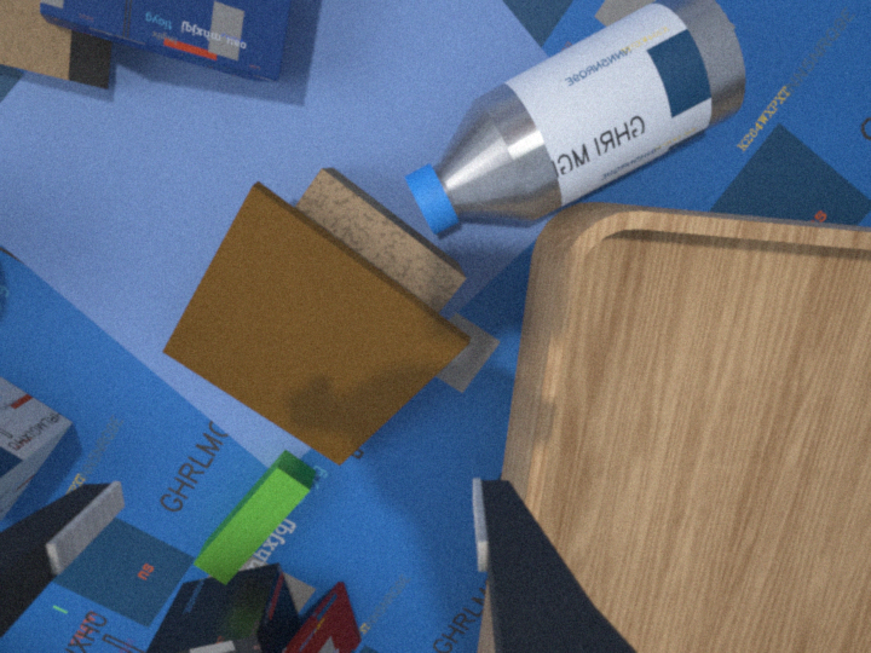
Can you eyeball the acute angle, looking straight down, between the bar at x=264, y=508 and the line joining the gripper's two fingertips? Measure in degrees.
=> About 48 degrees
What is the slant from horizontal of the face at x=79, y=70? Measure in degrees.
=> About 90 degrees
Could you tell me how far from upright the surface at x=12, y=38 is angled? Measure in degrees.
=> About 90 degrees
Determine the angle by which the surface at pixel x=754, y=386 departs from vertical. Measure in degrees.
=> About 90 degrees
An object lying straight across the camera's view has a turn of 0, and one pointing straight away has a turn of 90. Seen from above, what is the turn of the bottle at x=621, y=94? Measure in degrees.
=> About 27 degrees
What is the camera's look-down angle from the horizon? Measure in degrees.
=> About 74 degrees
